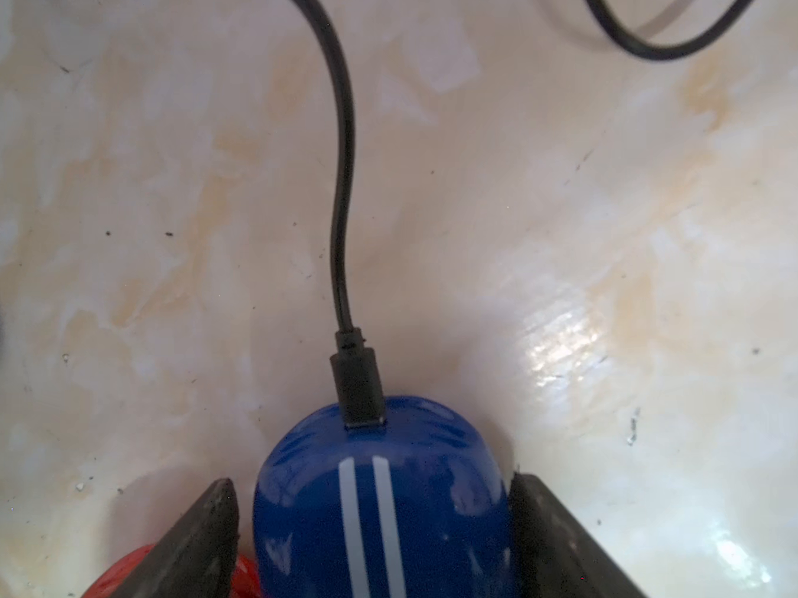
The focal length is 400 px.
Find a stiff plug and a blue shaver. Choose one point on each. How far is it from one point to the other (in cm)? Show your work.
Stiff plug: at (357, 383), depth ≈ 8.6 cm
Blue shaver: at (434, 530), depth ≈ 7.5 cm
Gap across the image ≈ 2.8 cm
Depth gap = 8.6 - 7.5 = 1.1 cm
Distance = √(gap across the image² + depth gap²) = √(2.8² + 1.1²) = 3.0 cm
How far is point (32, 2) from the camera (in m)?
0.093
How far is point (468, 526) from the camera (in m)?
0.077
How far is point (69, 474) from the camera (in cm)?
11.4
